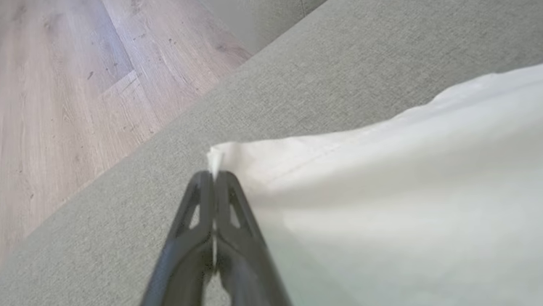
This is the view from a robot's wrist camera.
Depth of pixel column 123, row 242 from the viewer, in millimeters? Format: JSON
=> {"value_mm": 230}
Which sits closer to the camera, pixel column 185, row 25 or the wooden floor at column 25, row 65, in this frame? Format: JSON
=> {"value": "pixel column 185, row 25"}
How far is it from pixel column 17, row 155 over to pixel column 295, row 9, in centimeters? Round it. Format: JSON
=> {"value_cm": 102}
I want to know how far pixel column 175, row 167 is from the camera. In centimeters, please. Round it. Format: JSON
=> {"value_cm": 25}
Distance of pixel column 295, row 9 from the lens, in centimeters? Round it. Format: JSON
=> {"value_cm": 45}
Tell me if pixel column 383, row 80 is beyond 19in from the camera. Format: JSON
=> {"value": false}
